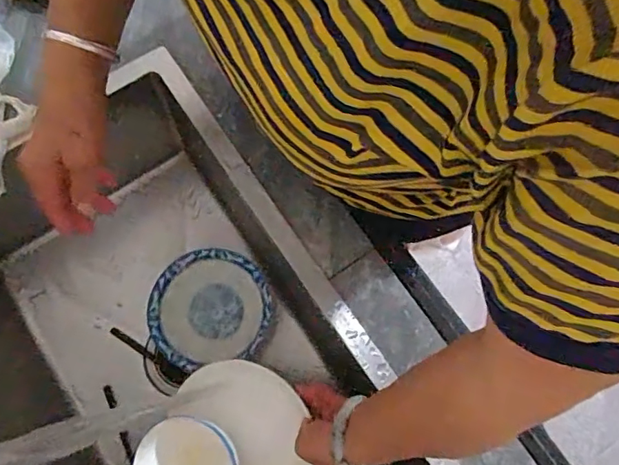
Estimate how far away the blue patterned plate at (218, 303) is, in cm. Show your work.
Endpoints: (145, 312), (276, 312)
True span ≈ 17.5 cm
Span in the image = 276 - 145 = 131 px
Focal length ≈ 500 px
Depth = focal length × true span / span in the image = 500 × 17.5 / 131 = 66.8 cm
